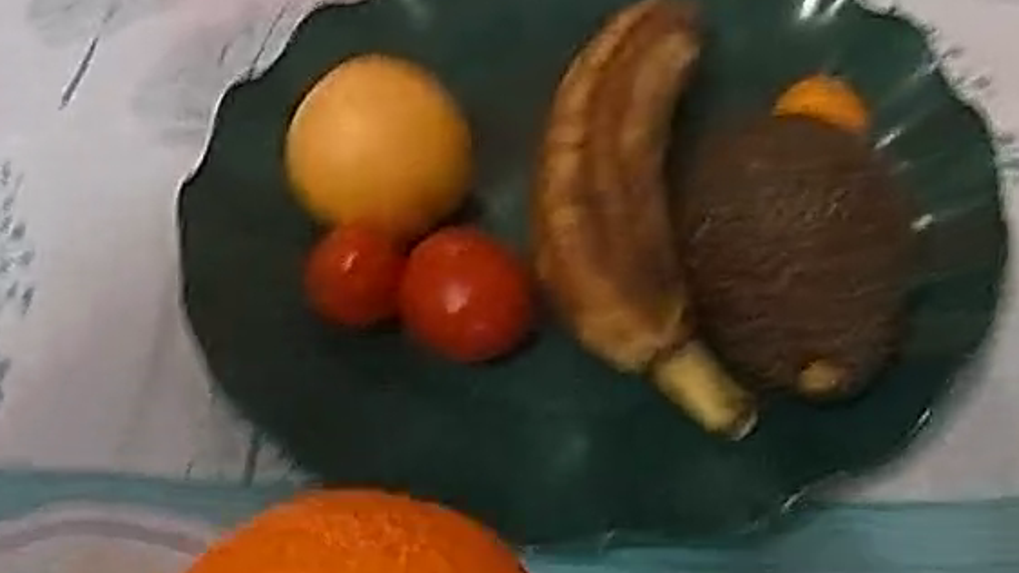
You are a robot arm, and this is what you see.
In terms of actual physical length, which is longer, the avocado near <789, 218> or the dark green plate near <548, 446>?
dark green plate
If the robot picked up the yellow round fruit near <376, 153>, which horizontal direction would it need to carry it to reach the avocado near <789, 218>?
right
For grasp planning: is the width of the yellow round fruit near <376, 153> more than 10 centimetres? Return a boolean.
false
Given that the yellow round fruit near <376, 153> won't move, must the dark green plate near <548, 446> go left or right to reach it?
left
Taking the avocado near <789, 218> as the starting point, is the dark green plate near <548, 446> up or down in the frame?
down
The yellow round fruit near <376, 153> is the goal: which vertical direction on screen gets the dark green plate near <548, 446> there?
up
